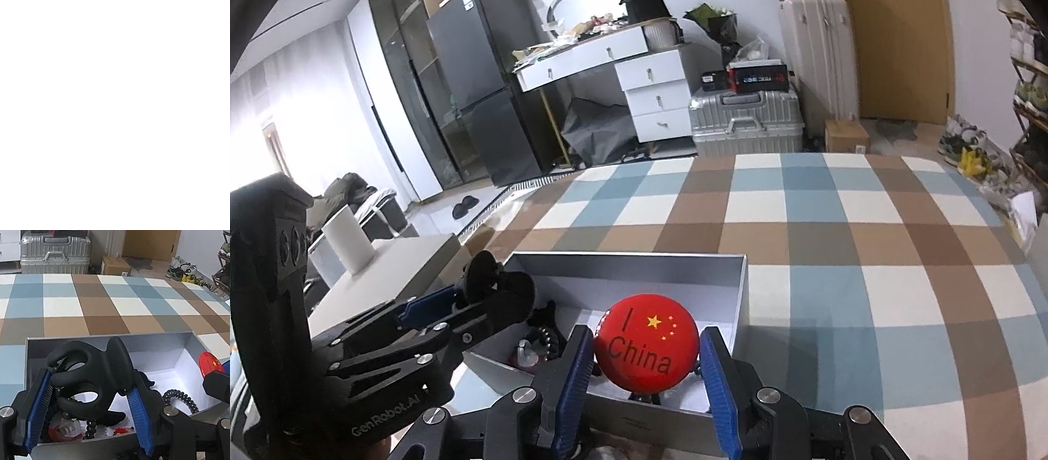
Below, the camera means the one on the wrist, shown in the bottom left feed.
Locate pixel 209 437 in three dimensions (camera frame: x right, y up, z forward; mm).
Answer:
(41, -40, 71)

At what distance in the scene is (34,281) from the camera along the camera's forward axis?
37.4 centimetres

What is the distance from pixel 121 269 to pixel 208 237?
1.155 metres

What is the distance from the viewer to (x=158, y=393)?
0.309 ft

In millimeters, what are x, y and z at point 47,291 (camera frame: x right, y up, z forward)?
(-129, 102, 351)

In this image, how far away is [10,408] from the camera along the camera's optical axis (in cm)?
7.4

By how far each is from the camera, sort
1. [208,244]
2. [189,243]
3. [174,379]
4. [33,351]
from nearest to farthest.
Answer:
[33,351] → [174,379] → [208,244] → [189,243]

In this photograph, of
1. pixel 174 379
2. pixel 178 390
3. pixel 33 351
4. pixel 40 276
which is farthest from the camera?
pixel 40 276

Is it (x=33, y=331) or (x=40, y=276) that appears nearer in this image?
(x=33, y=331)

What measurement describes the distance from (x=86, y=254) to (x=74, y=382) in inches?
51.13

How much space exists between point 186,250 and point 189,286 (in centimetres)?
183.5

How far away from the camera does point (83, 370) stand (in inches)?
3.95

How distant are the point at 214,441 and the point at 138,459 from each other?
85mm

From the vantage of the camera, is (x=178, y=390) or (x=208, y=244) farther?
(x=208, y=244)

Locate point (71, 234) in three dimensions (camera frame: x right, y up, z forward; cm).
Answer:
(-26.8, 71.1, 109.9)

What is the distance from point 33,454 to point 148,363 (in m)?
0.162

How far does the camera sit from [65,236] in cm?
109.7

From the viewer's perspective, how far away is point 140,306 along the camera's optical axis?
371mm

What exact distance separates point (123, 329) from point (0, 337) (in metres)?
0.183

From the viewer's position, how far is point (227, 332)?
1.207 ft

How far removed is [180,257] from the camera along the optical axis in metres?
2.125

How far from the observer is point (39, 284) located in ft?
1.205

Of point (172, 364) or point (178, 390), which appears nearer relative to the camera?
point (178, 390)
